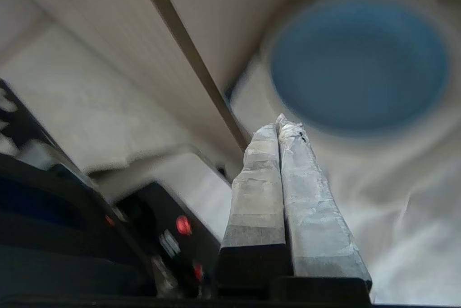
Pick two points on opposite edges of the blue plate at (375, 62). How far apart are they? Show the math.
Real size ≈ 20.4 cm
Edges: (272, 77), (446, 53)
Size in pixels = √((446 - 272)² + (77 - 53)²) = 176 px
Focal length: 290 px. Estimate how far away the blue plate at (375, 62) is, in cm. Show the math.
Distance = focal length · real size / size in pixels = 290 · 20.4 / 176 = 33.6 cm
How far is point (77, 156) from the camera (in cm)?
105.4
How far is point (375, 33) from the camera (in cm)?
38.1
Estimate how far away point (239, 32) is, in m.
0.37
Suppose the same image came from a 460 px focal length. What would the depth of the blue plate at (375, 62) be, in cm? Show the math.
Distance = focal length · real size / size in pixels = 460 · 20.4 / 176 = 53.3 cm
